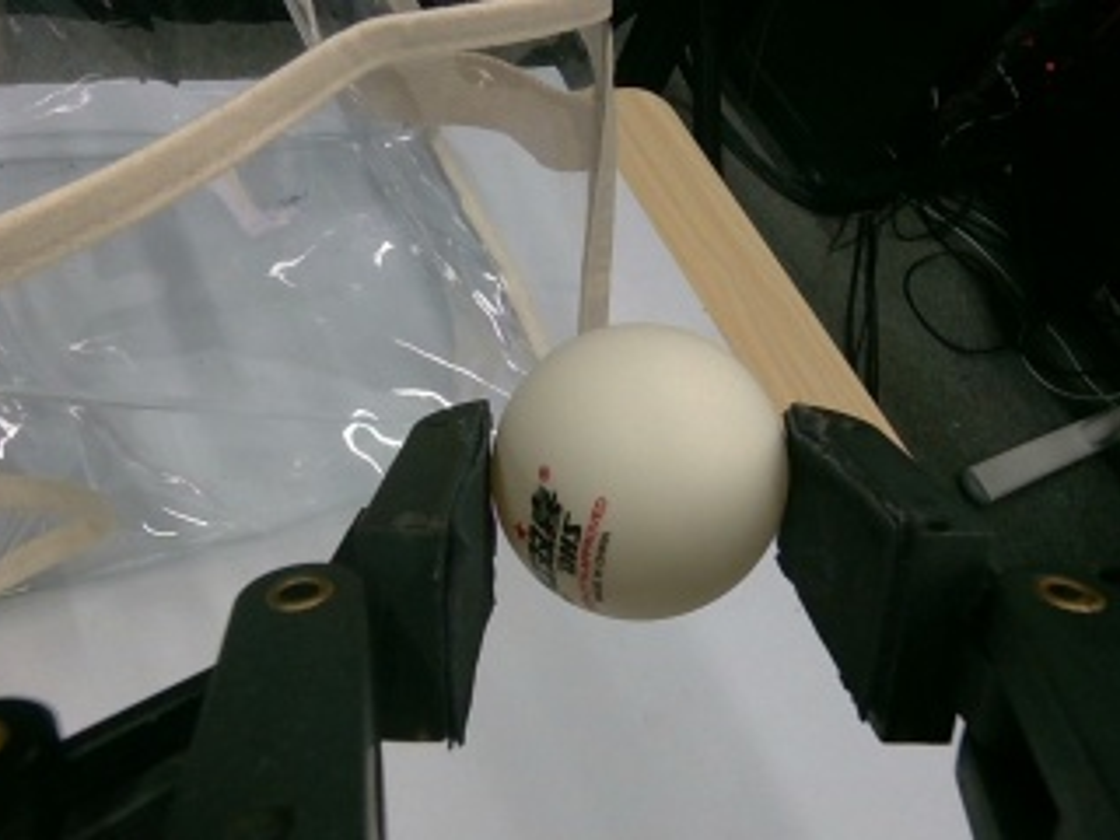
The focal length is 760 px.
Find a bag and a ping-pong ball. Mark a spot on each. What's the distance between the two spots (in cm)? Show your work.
Bag: pixel (215, 257), depth ~ 34.6 cm
Ping-pong ball: pixel (642, 463), depth ~ 8.3 cm
Difference in the image plane ~ 18.9 cm
Depth difference = 34.6 - 8.3 = 26.3 cm
Total distance = sqrt(difference in the image plane**2 + depth difference**2) = sqrt(18.9**2 + 26.3**2) = 32.4 cm
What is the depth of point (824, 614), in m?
0.087
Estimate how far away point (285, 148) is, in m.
0.390
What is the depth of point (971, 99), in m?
1.613
